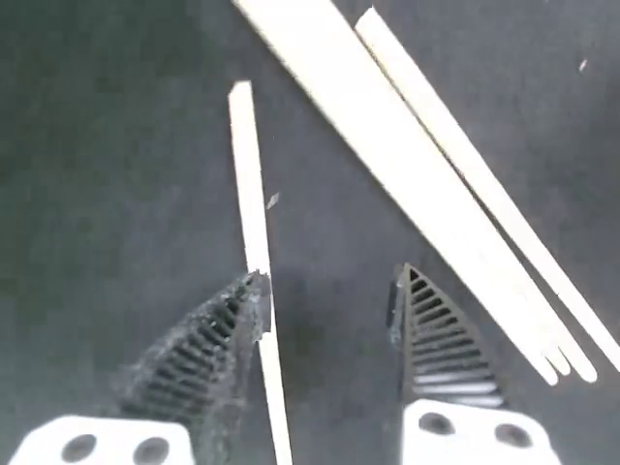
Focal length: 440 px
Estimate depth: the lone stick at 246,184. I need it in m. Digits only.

0.137

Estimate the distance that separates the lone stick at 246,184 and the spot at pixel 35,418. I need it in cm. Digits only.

11.4

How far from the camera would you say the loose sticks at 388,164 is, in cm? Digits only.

14.0

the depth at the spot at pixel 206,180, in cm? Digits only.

13.5

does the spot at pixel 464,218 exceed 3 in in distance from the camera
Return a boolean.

true

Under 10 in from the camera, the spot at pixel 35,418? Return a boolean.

true

